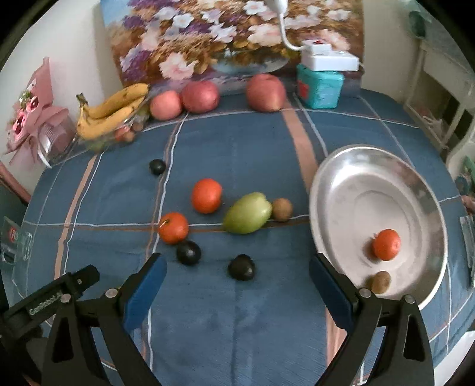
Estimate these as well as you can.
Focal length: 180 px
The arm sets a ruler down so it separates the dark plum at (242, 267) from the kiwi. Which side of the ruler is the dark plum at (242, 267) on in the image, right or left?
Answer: left
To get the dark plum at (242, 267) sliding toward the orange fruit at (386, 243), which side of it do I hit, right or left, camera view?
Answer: left
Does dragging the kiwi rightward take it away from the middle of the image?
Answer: yes
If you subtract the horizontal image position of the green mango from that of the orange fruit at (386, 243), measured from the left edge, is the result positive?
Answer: yes
